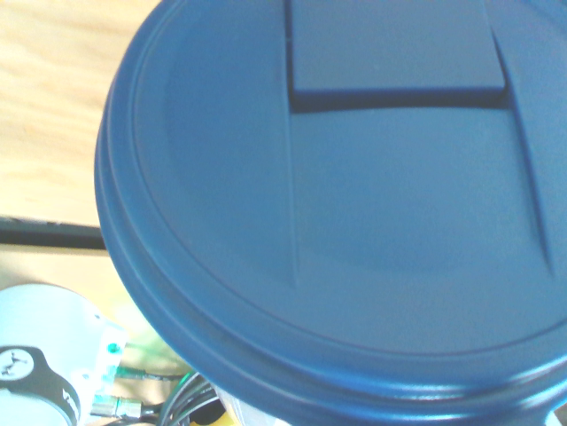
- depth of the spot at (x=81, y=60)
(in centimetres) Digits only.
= 35.7
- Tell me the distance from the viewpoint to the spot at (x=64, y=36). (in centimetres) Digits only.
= 34.7
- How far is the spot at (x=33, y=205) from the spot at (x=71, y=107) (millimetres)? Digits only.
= 83
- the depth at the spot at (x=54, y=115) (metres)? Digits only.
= 0.371
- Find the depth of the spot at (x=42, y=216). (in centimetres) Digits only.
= 40.9
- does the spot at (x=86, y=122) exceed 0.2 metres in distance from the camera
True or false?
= True.
